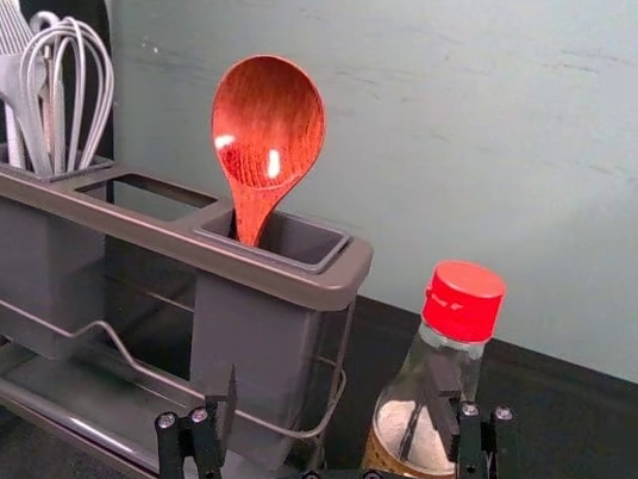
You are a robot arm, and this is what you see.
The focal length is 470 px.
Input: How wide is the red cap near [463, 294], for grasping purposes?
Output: Approx. 28 mm
